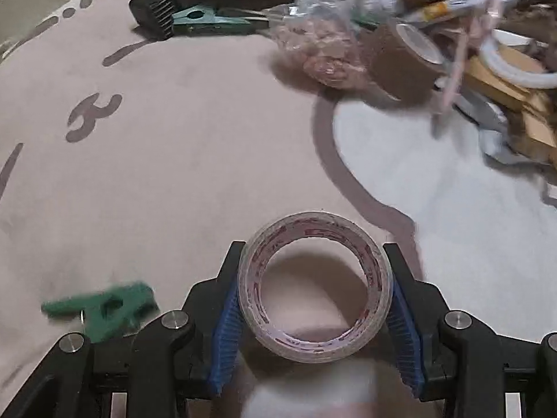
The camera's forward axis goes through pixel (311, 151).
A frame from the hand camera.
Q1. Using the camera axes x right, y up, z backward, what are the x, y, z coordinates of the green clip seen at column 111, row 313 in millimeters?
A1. -73, -54, -105

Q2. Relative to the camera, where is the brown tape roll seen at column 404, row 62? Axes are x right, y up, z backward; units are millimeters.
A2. 44, 50, -170

